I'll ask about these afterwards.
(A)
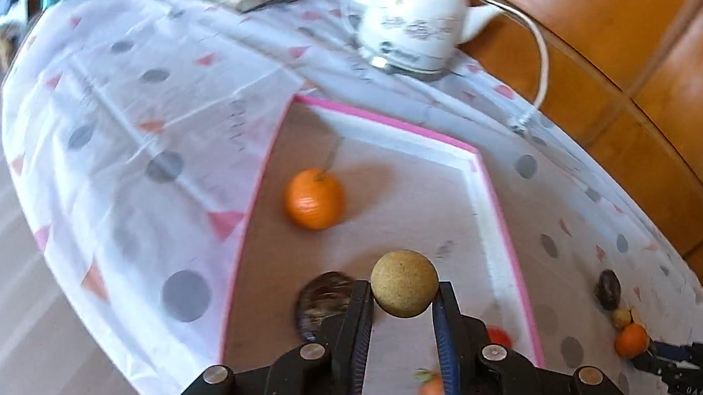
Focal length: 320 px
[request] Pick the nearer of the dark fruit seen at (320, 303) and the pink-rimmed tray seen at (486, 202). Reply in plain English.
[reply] the dark fruit
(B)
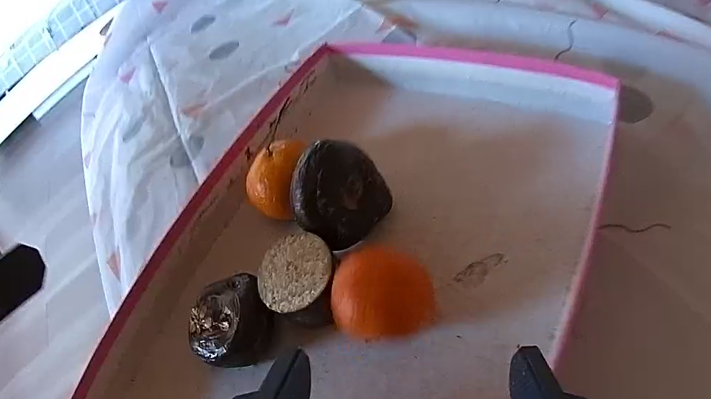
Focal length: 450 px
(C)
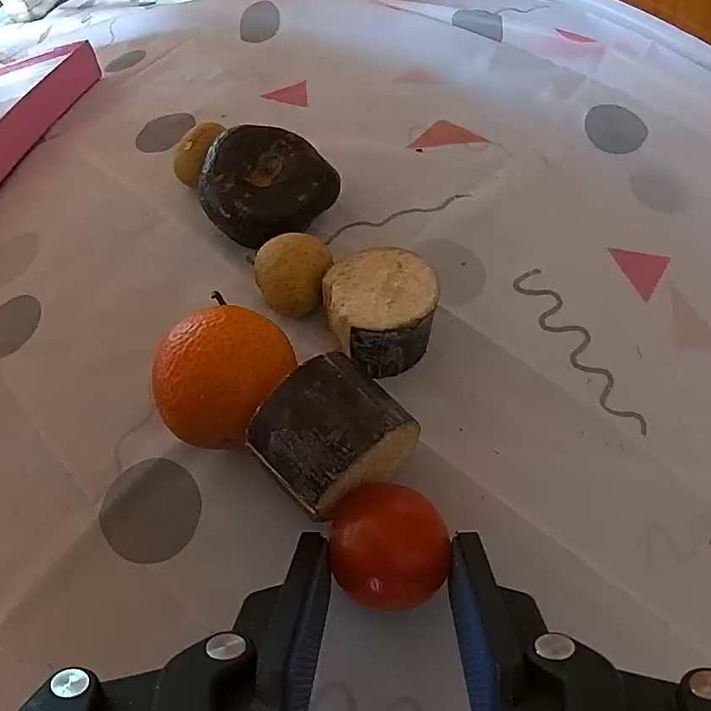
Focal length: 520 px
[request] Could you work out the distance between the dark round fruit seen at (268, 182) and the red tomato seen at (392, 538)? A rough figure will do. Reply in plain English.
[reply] They're about 13 cm apart.
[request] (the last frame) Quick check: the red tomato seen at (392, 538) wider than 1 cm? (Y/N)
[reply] Y
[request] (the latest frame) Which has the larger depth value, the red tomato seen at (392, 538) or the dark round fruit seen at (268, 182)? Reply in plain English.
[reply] That would be the dark round fruit.
